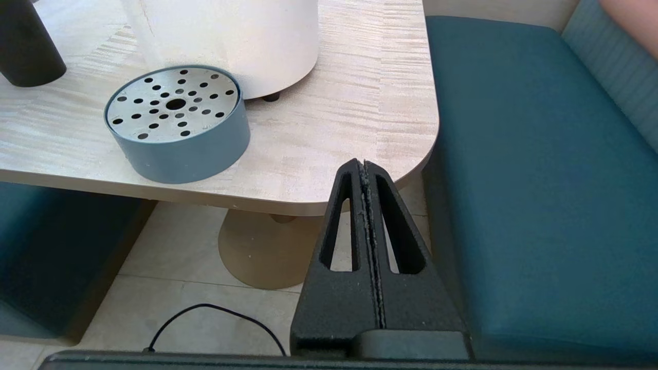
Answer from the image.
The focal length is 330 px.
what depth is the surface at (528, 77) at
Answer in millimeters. 944 millimeters or so.
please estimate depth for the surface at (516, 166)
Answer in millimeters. Approximately 717 millimeters.
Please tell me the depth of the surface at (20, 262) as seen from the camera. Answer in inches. I'd estimate 25.4 inches.
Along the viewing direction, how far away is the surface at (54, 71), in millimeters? Estimated at 398 millimeters.
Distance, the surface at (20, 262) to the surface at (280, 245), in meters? Around 0.599 meters, point to point.
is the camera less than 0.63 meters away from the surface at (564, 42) no
